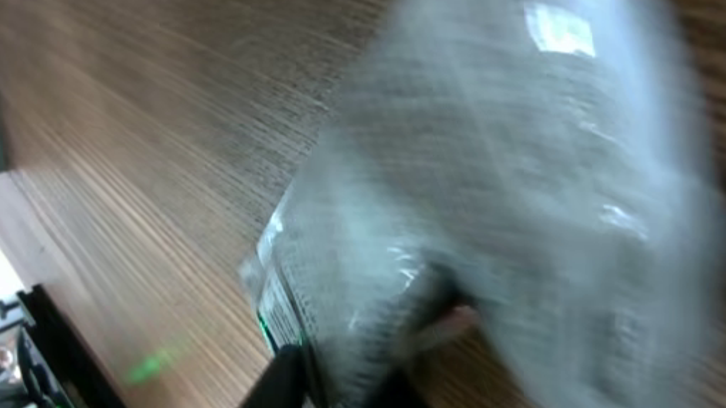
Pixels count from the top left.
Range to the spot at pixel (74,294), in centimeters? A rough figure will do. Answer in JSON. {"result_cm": 34}
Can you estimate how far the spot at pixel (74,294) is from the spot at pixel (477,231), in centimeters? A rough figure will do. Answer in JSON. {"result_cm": 35}
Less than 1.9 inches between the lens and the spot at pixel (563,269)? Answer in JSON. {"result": false}
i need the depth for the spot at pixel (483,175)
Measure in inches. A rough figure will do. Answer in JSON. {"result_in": 3}
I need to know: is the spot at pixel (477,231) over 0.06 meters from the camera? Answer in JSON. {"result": true}
